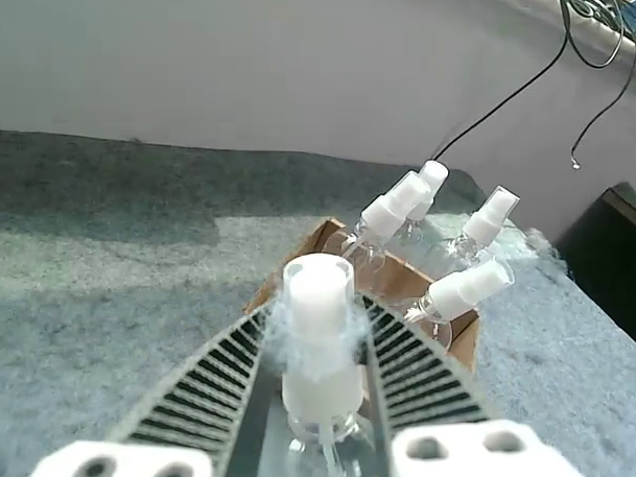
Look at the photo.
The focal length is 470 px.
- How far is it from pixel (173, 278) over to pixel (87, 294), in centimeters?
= 6.1
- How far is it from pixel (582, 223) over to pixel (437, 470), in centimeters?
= 116.5
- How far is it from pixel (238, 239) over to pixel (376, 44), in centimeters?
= 26.0
